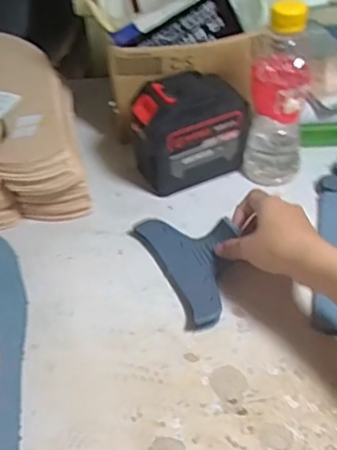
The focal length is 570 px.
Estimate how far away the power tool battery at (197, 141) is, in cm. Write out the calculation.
Opposite edges: (189, 70), (189, 187)
Actual size ≈ 12.7 cm
Size in the image = 187 - 70 = 117 px
Depth = focal length × actual size / size in the image = 570 × 12.7 / 117 = 61.9 cm
